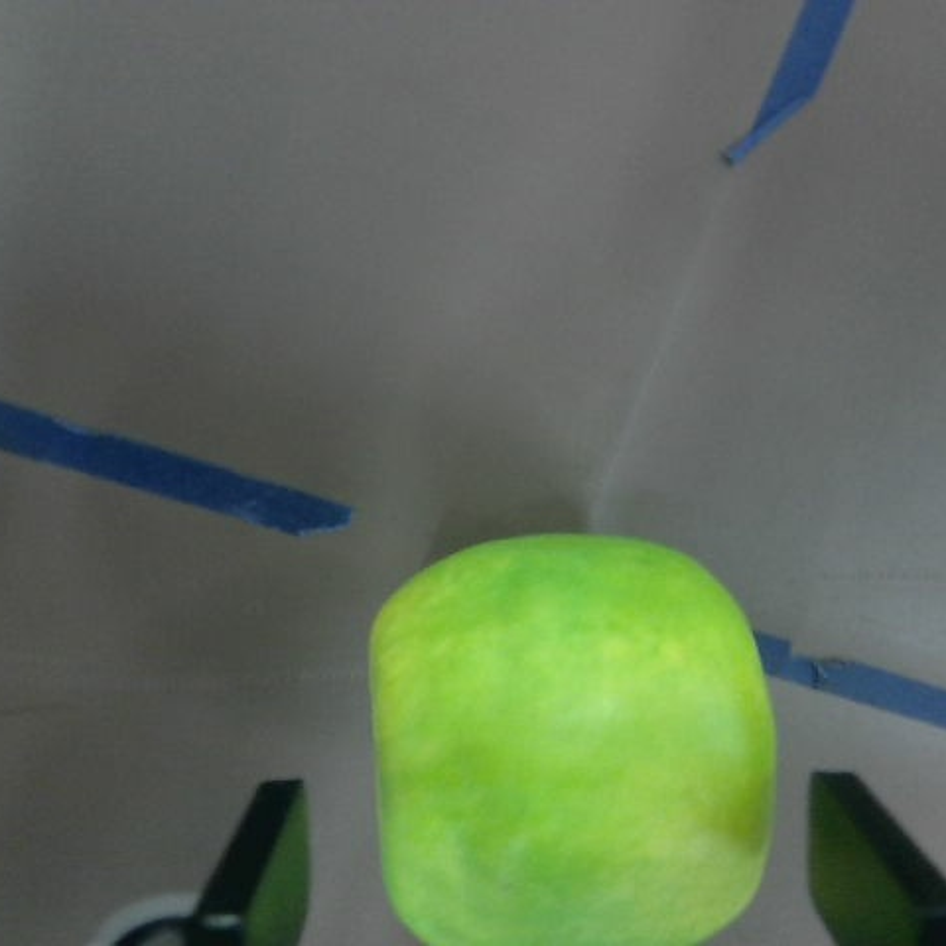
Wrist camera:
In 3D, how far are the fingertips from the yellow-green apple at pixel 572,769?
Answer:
Around 1.8 centimetres, I'd say.
